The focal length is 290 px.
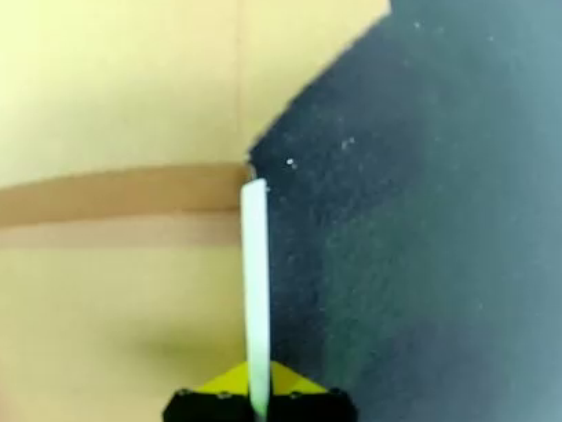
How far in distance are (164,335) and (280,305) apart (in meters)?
0.047

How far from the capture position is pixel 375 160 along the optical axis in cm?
10.8

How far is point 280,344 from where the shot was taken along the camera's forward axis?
0.100 metres

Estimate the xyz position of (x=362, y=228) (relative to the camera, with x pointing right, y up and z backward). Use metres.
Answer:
(0.031, -0.006, -0.105)

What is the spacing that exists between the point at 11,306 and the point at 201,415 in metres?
0.122

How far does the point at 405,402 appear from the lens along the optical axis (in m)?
0.100

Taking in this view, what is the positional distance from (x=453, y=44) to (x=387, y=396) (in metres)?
0.180

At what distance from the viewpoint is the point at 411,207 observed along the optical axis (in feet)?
0.353

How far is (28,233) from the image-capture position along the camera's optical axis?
9.4 centimetres

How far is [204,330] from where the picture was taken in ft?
0.322

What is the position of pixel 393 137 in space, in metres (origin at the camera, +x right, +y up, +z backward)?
(0.046, 0.031, -0.110)

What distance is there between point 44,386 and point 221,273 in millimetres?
118

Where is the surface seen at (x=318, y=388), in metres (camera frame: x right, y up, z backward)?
(0.013, -0.053, -0.076)

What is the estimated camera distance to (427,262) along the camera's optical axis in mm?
106

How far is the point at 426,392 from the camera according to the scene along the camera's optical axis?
0.331ft

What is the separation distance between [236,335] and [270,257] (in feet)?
0.106

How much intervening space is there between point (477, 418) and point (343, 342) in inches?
4.21

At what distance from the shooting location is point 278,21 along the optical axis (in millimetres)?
113
